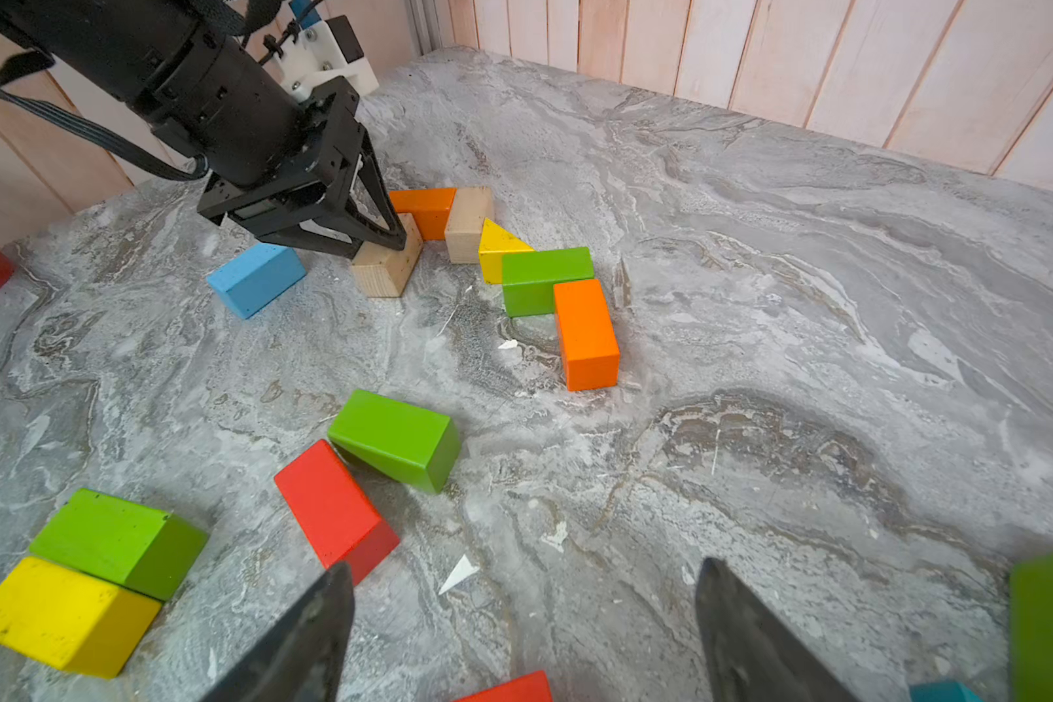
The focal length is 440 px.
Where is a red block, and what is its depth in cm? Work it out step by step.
Pixel: (341, 523)
Edge pixels: (293, 460), (373, 568)
Apparent size = sqrt((373 - 293)^2 + (568 - 460)^2) = 134 px
Real size: about 6.3 cm
Distance = focal length * real size / apparent size = 440 * 6.3 / 134 = 20.7 cm
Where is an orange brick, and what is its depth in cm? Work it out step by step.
Pixel: (586, 332)
Edge pixels: (578, 281), (596, 388)
Apparent size = sqrt((596 - 578)^2 + (388 - 281)^2) = 109 px
Real size: about 6.4 cm
Distance = focal length * real size / apparent size = 440 * 6.4 / 109 = 25.8 cm
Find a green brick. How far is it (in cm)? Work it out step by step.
Pixel: (132, 544)
Edge pixels: (52, 517), (190, 565)
Apparent size = sqrt((190 - 52)^2 + (565 - 517)^2) = 146 px
Real size: about 6.7 cm
Distance = focal length * real size / apparent size = 440 * 6.7 / 146 = 20.2 cm
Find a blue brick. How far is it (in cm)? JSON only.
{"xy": [267, 269], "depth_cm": 32.9}
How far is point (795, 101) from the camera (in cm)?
43.9
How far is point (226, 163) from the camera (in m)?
0.227
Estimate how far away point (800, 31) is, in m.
0.409
